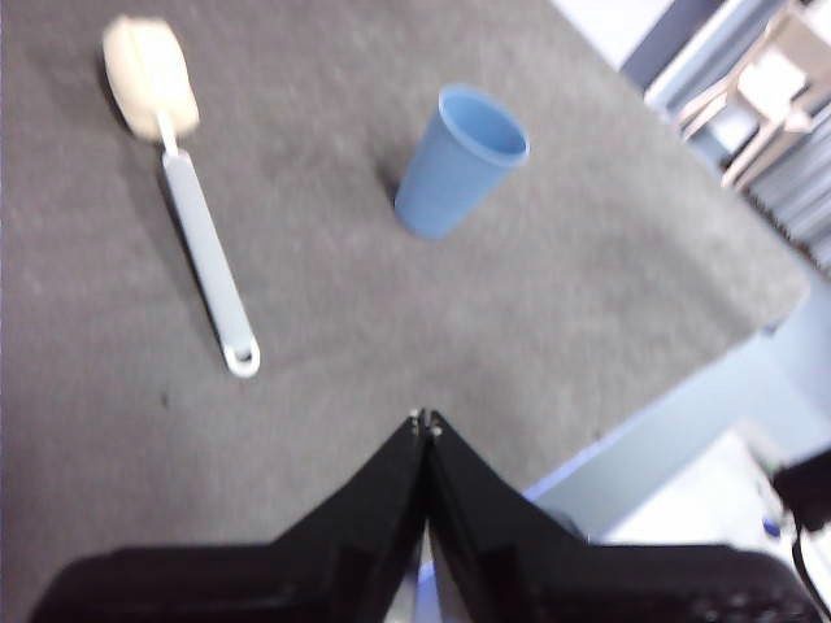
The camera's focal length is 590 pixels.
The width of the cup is 69 millimeters.
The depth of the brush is 394 millimeters.
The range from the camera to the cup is 445 millimeters.
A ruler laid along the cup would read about 127 millimeters.
